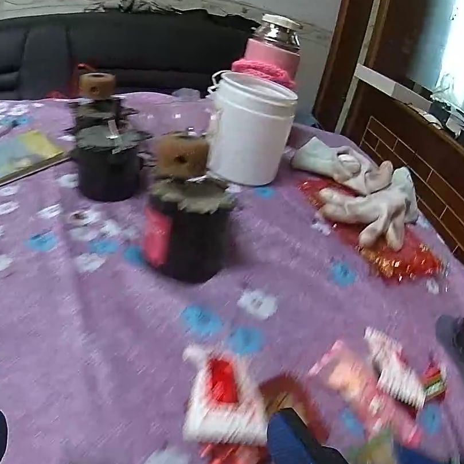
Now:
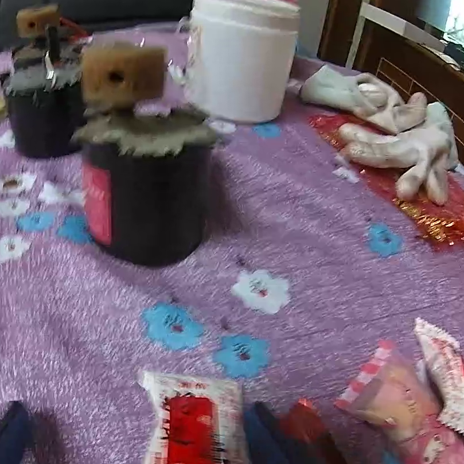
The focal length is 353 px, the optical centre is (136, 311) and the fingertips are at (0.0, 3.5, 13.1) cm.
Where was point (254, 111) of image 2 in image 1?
[256, 178]
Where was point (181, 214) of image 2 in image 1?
[208, 250]
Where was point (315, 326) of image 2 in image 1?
[294, 327]
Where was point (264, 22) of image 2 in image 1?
[270, 110]
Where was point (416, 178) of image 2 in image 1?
[375, 230]
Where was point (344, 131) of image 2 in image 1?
[323, 194]
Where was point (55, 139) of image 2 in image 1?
[110, 187]
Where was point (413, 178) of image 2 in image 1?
[372, 231]
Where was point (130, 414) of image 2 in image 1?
[179, 370]
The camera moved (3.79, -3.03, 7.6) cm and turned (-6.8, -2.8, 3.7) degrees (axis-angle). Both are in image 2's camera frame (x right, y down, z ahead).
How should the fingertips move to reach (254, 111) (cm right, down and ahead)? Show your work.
Same point in image 1: (256, 178)
Lens distortion: too large to triangulate
Depth ~ 23.6 cm
Right of the camera ~ 9.3 cm
Down from the camera ~ -15.8 cm
Offset = (right, down, depth) - fingertips = (9.3, -15.8, 23.6) - (0.0, 3.5, 13.1) = (9.3, -19.3, 10.5) cm
Would closing now pinch that exact spot? no
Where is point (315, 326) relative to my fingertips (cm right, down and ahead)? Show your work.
Same point in image 1: (294, 327)
Lens distortion: large, but it mostly cancels out here
With the camera's turn undone = (294, 327) rotated by (6.8, 2.8, -3.7) degrees = (315, 274)
Shift in y = 274 - 326 = -52 px
Pixels from centre = 274 - 311 = -37 px
Depth = (focal length * move down - pixels from centre * move ahead) / shift = (353 * (-3.03) - (-37) * 7.6) / (-52) = (-1069.59 - (-281.2)) / (-52) = -788.39 / (-52) = 15.2 cm
Right of the camera ~ 8.5 cm
Down from the camera ~ 0.7 cm
Offset = (right, down, depth) - fingertips = (8.5, 0.7, 15.2) - (0.0, 3.5, 13.1) = (8.5, -2.8, 2.1) cm
Would closing now pinch that exact spot? no
